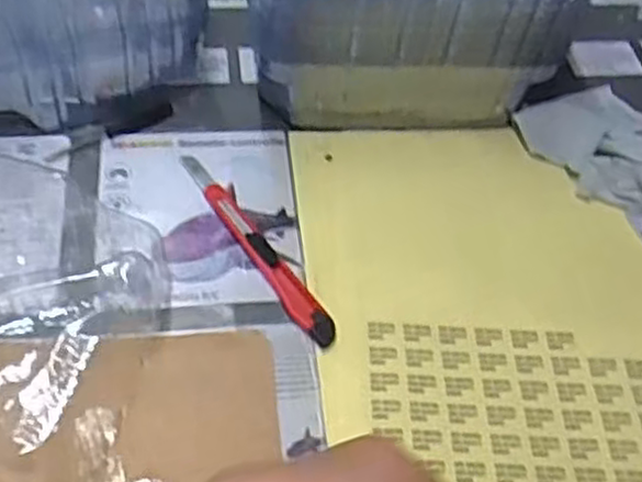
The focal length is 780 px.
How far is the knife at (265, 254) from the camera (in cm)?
46.0
